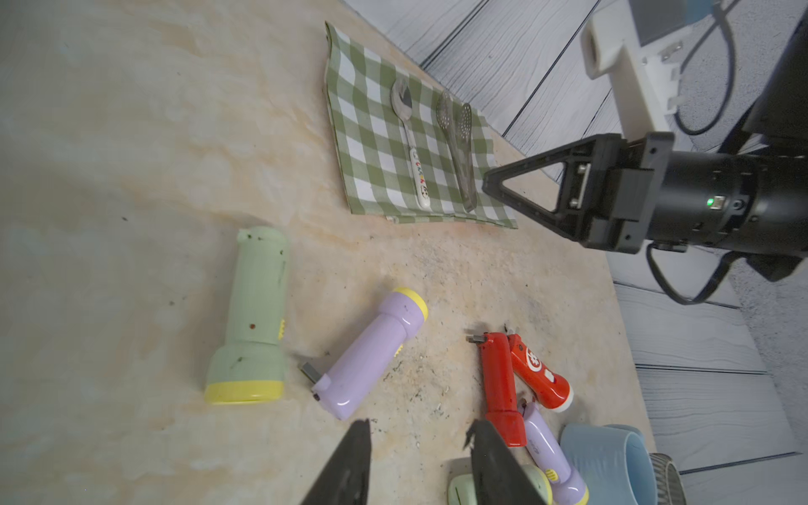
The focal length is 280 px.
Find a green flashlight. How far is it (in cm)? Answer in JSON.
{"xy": [249, 315], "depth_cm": 18.9}
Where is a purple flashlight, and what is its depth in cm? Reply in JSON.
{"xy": [371, 349], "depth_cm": 23.9}
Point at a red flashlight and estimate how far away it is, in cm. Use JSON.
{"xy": [498, 384], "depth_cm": 32.8}
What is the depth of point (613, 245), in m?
0.171
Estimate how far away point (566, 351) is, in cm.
49.8
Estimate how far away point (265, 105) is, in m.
0.280
